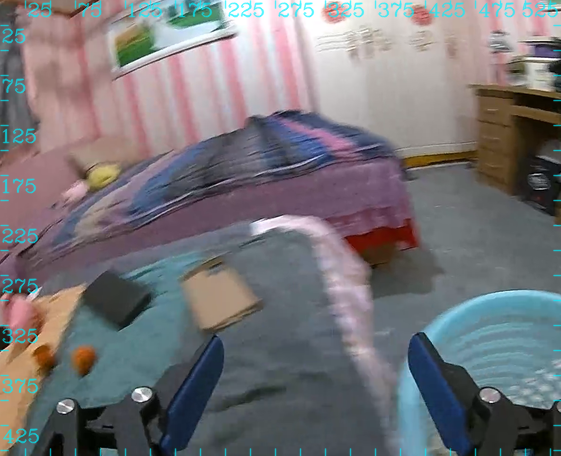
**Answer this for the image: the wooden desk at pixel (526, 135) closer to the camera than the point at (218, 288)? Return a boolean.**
false

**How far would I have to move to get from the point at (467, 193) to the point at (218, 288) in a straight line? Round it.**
The 3D distance between the point at (467, 193) and the point at (218, 288) comes to 1.84 meters.

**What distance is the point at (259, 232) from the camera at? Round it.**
In this image, the depth of the point at (259, 232) is roughly 0.47 meters.

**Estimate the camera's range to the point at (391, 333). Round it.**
Seen from the camera, the point at (391, 333) lies at a depth of 0.82 meters.

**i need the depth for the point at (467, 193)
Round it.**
From where the picture was taken, the point at (467, 193) is about 1.63 meters away.

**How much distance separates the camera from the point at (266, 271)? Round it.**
The camera is separated from the point at (266, 271) by 0.37 meters.

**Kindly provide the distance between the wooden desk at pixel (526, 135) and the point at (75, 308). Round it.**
The vector from the wooden desk at pixel (526, 135) to the point at (75, 308) has a length of 2.20 meters.

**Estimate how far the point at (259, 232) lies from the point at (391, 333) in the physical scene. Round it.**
The segment joining the point at (391, 333) and the point at (259, 232) has a length of 0.61 meters.

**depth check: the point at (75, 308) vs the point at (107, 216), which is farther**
Measured from the camera, the farther of the point at (75, 308) and the point at (107, 216) is the point at (107, 216).

